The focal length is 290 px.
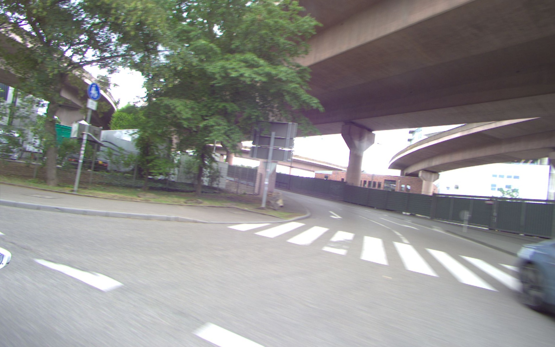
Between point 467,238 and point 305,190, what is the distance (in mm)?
29651

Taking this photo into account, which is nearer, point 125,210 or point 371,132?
point 125,210

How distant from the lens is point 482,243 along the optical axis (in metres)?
12.8

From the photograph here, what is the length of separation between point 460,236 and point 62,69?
18849mm

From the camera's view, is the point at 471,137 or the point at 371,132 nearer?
the point at 371,132

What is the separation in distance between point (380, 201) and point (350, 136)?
905 centimetres

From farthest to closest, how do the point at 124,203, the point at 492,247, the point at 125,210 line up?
1. the point at 492,247
2. the point at 124,203
3. the point at 125,210

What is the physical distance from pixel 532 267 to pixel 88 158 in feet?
66.9

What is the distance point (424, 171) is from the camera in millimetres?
61586

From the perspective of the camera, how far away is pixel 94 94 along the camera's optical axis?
1043 cm

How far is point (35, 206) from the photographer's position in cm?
703

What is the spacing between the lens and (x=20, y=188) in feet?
32.0

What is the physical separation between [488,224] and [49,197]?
1080 inches

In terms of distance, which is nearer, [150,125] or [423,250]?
[423,250]

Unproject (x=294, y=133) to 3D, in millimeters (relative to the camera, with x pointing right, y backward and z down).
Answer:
(802, -14592, -2352)

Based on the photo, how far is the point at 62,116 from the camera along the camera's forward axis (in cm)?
5325

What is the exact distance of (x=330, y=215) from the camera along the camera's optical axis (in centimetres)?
1735

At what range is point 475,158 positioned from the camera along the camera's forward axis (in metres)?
44.5

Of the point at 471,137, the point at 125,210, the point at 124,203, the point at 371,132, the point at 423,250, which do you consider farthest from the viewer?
the point at 471,137

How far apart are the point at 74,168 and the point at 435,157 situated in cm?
5831

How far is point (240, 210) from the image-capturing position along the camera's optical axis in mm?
12793

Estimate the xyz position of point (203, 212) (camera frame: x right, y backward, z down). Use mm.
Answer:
(-2761, -10437, 1084)

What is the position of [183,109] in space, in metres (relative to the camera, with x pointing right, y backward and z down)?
(-4.00, -11.93, -2.88)
